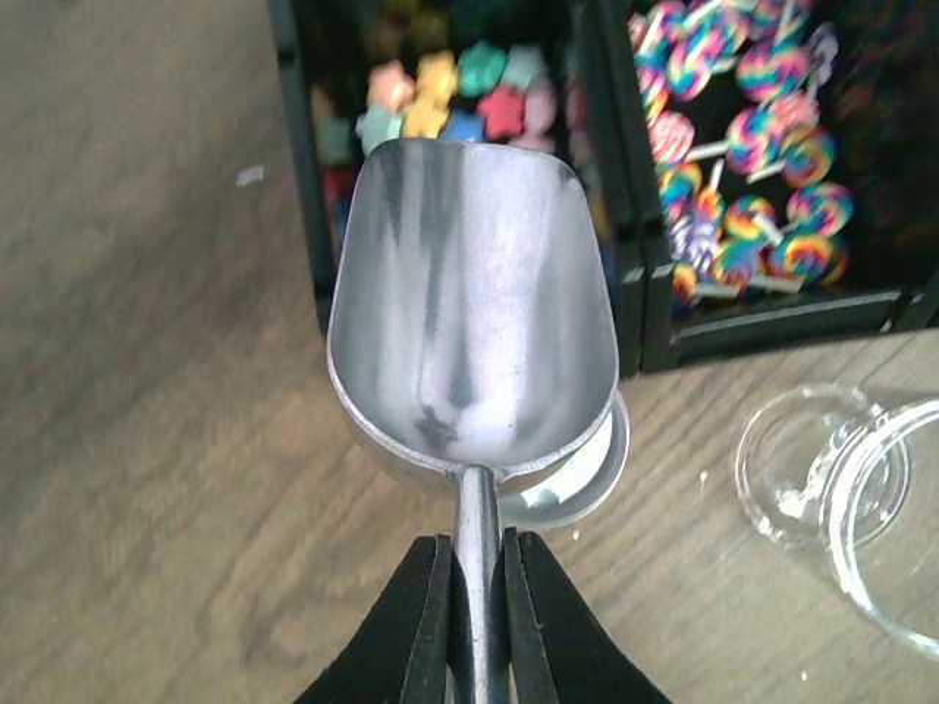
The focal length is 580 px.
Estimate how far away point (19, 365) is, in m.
0.310
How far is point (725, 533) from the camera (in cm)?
28.0
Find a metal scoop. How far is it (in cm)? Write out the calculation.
Position in the image: (471, 345)
Opposite edges: (355, 421), (602, 421)
Apparent span = 602 − 355 = 247 px
True span ≈ 4.6 cm
Distance = focal length × true span / apparent span = 580 × 4.6 / 247 = 10.8 cm
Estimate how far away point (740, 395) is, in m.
0.278
